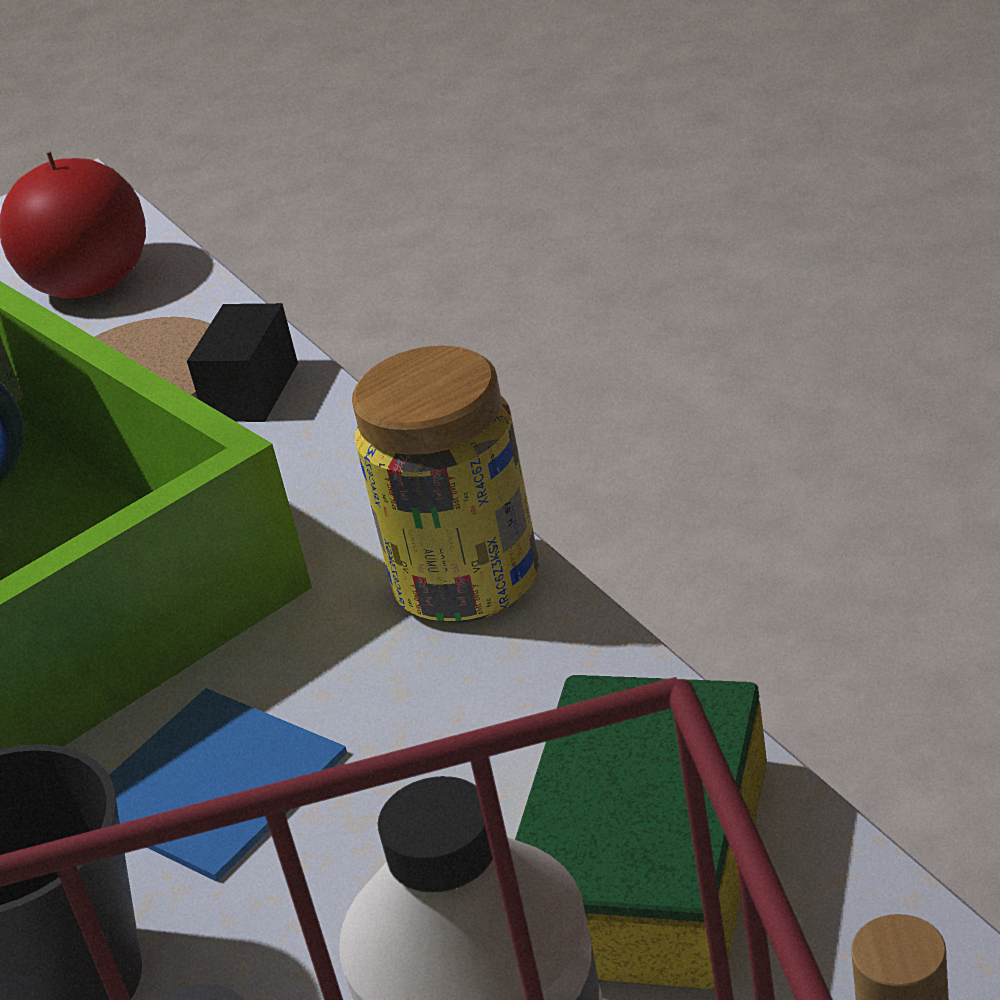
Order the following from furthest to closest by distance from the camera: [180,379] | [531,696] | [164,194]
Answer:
[164,194], [180,379], [531,696]

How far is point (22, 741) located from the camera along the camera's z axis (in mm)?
800

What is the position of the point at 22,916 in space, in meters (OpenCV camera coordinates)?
(-0.149, 0.130, 0.641)

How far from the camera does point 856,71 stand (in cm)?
283.8

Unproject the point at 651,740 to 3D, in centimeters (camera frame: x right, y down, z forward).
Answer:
(5.2, 8.2, 70.6)

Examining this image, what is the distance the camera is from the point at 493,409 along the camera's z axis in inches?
31.16

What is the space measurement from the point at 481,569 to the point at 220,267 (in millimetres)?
367

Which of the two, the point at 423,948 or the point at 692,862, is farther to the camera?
the point at 692,862

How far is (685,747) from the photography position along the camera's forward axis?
1.585 feet

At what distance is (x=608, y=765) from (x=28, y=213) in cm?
52.2

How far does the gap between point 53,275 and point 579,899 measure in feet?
2.01

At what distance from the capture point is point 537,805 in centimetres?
69.0

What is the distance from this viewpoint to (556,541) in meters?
2.09

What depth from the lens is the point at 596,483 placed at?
2.16 metres

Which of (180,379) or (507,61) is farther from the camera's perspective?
(507,61)

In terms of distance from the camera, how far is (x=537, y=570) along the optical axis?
0.84m

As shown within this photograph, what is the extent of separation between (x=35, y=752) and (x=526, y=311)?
1.80 metres
